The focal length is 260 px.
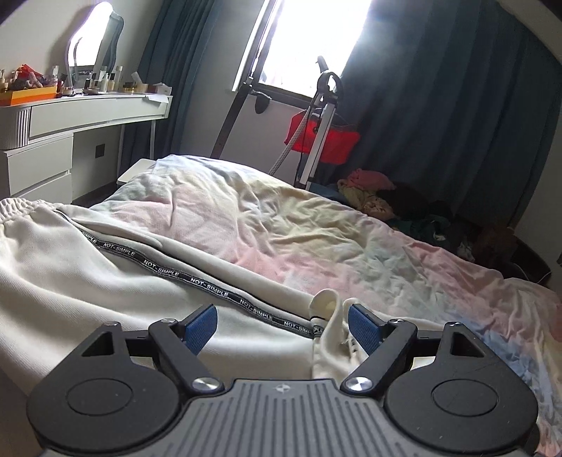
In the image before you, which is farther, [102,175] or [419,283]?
[102,175]

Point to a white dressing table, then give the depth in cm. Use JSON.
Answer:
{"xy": [87, 109], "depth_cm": 79.0}

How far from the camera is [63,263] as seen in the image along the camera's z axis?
0.173m

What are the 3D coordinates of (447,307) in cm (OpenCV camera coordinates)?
(34.0, 13.0, 46.1)

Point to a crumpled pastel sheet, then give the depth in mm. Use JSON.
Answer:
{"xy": [281, 218], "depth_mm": 533}

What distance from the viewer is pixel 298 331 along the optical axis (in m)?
0.273

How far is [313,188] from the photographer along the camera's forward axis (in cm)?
142.2

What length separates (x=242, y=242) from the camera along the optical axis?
41.4cm

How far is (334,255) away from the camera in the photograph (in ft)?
1.618

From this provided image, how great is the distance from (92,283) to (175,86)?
5.877 feet

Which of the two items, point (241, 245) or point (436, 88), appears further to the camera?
point (436, 88)

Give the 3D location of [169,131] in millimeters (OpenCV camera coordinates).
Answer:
(-804, -793, 1589)

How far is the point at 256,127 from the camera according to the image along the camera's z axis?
1608mm

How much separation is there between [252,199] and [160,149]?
1.485m

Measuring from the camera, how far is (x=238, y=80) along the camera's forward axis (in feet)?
5.100

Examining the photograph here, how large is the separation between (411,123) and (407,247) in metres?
1.195

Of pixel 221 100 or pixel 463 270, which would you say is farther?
pixel 221 100

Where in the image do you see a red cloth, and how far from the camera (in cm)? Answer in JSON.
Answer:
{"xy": [340, 145], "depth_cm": 121.8}

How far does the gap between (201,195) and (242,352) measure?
1.067 feet

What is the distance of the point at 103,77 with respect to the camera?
104.0 cm
